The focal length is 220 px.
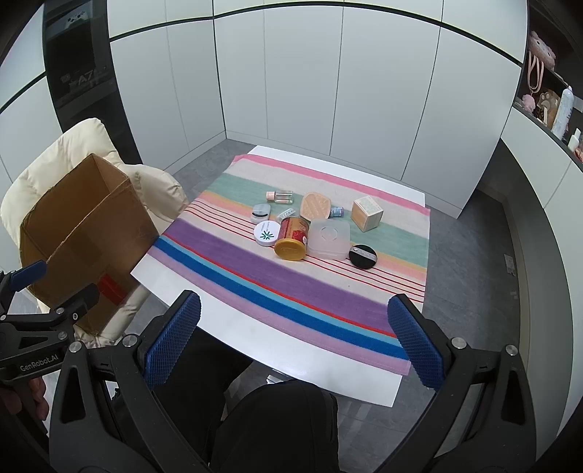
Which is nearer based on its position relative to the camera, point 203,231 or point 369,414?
point 203,231

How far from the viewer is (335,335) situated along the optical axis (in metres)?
0.320

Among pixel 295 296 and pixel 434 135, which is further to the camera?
pixel 434 135

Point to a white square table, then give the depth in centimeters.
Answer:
(226, 328), 32.6 centimeters

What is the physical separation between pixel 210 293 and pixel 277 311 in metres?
0.122

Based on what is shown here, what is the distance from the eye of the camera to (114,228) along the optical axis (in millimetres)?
316

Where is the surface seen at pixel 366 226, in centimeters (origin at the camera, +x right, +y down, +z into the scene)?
(15.3, -0.5, 44.7)

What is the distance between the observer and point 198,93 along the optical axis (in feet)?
4.005

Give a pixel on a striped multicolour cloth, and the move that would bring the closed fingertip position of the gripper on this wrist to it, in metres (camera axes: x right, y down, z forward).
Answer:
(292, 291), offset (-0.002, 0.069, 0.242)

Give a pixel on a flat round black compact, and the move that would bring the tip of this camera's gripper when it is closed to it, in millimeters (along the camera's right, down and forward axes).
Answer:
[363, 256], offset (130, 14, 271)

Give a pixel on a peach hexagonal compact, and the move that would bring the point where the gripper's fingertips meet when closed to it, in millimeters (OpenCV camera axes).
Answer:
(315,205), offset (47, -86, 334)

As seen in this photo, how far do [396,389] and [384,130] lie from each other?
3.795 ft

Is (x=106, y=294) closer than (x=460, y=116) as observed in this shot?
Yes

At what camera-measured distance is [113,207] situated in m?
0.299

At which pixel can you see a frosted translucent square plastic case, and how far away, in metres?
(329, 237), 0.416 metres

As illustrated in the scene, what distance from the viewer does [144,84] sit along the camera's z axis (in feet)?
2.794

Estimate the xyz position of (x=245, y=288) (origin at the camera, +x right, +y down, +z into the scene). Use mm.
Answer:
(-82, 103, 373)

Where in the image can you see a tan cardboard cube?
[367, 213]

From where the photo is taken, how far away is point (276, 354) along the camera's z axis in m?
0.300

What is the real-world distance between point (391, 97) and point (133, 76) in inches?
53.79

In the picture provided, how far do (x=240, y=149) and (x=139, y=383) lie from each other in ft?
5.483

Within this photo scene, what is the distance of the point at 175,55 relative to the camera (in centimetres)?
90.3

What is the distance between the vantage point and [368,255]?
40.2cm
